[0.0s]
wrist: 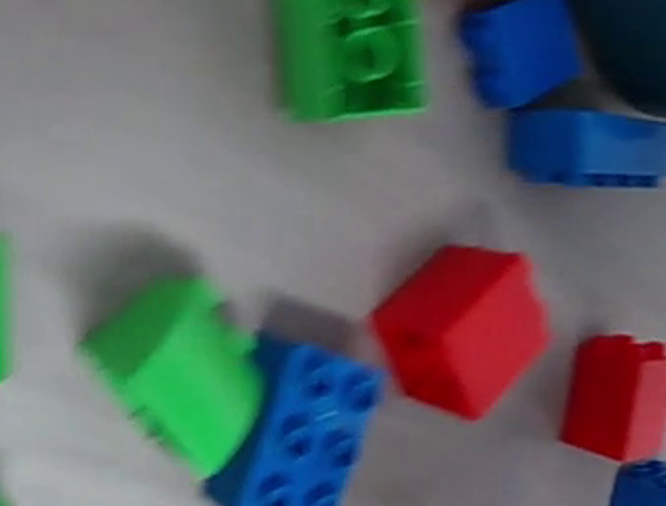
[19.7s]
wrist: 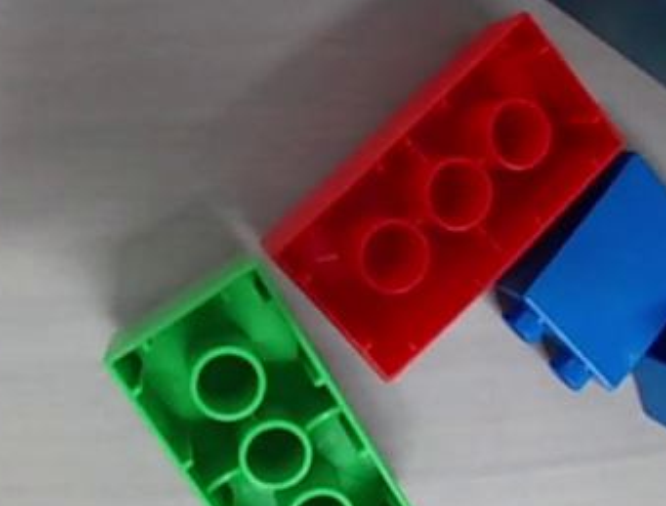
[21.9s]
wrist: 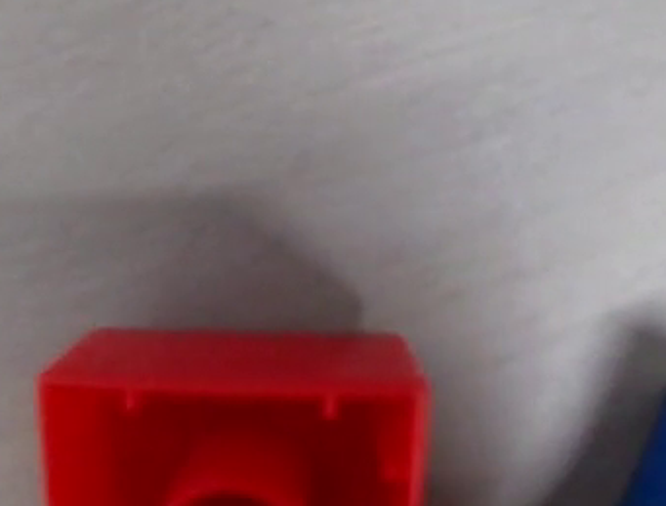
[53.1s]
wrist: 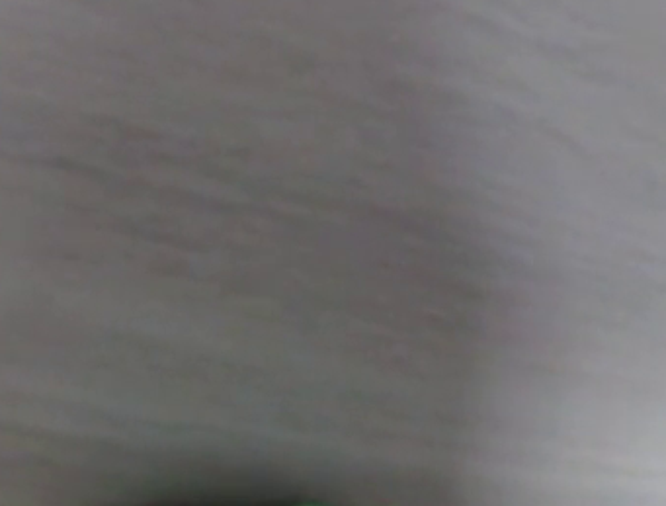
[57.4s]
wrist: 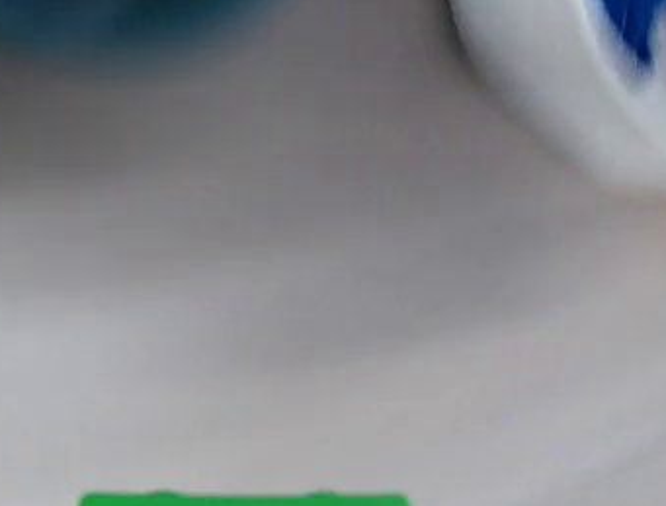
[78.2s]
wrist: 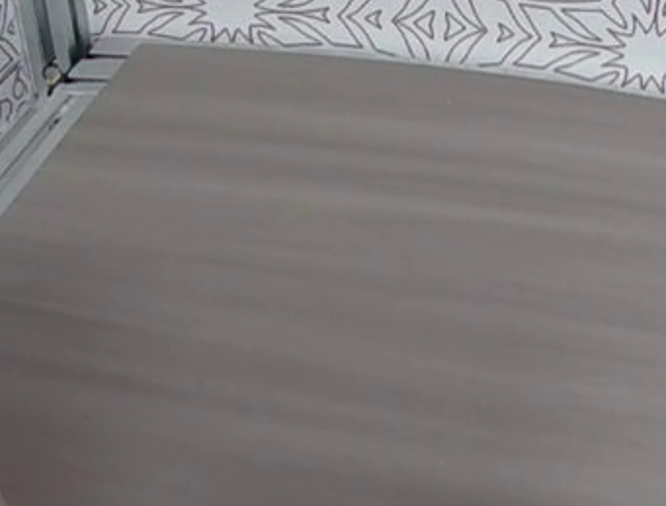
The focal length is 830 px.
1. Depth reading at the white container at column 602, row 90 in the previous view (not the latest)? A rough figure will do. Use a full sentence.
Seen from the camera, the white container at column 602, row 90 in the previous view (not the latest) lies at a depth of 9 in.
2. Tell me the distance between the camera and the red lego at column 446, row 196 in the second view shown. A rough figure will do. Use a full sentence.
As far as I can tell, the red lego at column 446, row 196 in the second view shown is 6 in from the camera.
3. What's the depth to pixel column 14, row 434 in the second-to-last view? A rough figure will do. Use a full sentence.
From where the picture was taken, pixel column 14, row 434 in the second-to-last view is about 8 in away.
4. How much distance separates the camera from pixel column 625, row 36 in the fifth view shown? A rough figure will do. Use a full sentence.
Pixel column 625, row 36 in the fifth view shown is at a depth of 12 in.
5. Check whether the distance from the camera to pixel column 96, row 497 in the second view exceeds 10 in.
No.
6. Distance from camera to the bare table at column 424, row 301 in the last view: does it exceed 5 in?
Yes.
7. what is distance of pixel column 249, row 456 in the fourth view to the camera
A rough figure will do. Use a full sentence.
Pixel column 249, row 456 in the fourth view appears at a camera distance of 3 in.
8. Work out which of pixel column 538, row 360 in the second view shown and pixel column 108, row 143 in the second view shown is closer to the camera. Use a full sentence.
Pixel column 538, row 360 in the second view shown and pixel column 108, row 143 in the second view shown differ in depth, and the closer of them is pixel column 108, row 143 in the second view shown.
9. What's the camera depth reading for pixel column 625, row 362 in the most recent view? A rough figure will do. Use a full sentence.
The estimated depth of pixel column 625, row 362 in the most recent view from the camera is 11 in.
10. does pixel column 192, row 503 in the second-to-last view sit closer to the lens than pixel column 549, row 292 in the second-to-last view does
Yes.
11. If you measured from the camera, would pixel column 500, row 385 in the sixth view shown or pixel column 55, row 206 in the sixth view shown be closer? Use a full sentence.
From the camera's viewpoint, the closer of pixel column 500, row 385 in the sixth view shown and pixel column 55, row 206 in the sixth view shown is pixel column 500, row 385 in the sixth view shown.
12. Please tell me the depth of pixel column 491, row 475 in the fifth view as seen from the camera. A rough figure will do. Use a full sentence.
The z-distance from the camera to pixel column 491, row 475 in the fifth view is 12 in.
